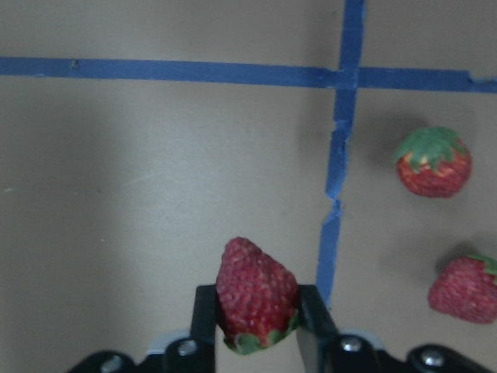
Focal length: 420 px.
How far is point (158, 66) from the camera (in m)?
0.21
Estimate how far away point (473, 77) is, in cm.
18.8
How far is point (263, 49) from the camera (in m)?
0.20
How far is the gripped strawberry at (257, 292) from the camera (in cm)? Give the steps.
Actual size ≈ 3.6 cm
Edges: (254, 243), (261, 349)
Size in the image = sqrt((261 - 254)^2 + (349 - 243)^2) = 106 px
Distance = focal length * actual size / size in the image = 420 * 3.6 / 106 = 14.3 cm
